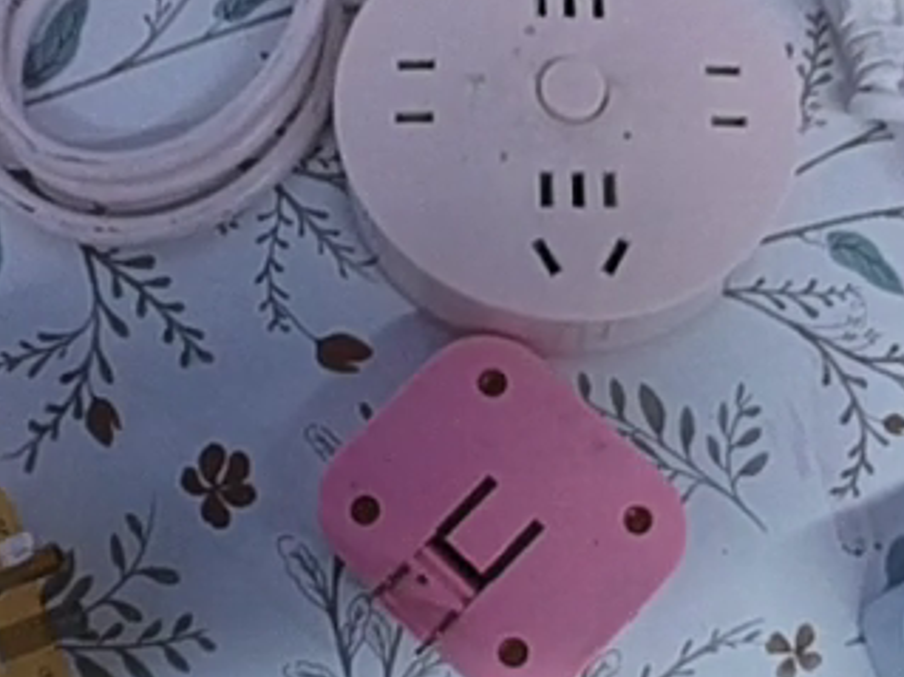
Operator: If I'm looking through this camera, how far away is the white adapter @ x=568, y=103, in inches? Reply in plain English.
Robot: The distance from the camera to the white adapter @ x=568, y=103 is 7.7 inches.
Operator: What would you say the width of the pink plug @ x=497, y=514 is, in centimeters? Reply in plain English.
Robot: The pink plug @ x=497, y=514 measures 6.4 centimeters across.
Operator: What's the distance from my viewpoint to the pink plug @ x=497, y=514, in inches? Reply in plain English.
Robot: The camera sees the pink plug @ x=497, y=514 at a depth of 7.3 inches.
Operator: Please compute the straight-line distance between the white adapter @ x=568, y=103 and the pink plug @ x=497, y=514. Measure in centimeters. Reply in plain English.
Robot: The white adapter @ x=568, y=103 and the pink plug @ x=497, y=514 sit about 8.4 centimeters from each other.
